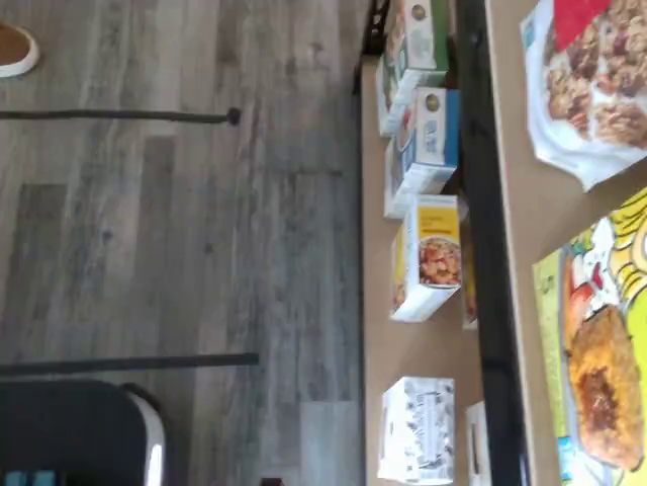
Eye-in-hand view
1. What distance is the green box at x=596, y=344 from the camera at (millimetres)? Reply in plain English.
Looks like 263 millimeters.
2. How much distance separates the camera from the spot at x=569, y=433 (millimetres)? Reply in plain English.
Roughly 284 millimeters from the viewpoint.
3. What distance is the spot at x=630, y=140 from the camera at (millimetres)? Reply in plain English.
Approximately 308 millimeters.
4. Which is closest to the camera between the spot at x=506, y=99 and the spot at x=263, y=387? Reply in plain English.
Closer: the spot at x=506, y=99
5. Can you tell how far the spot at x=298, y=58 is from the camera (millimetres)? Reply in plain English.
Estimated at 1246 millimeters.
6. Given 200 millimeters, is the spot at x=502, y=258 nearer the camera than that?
Nope
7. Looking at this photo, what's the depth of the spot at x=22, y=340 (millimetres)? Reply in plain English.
1010 millimeters or so.
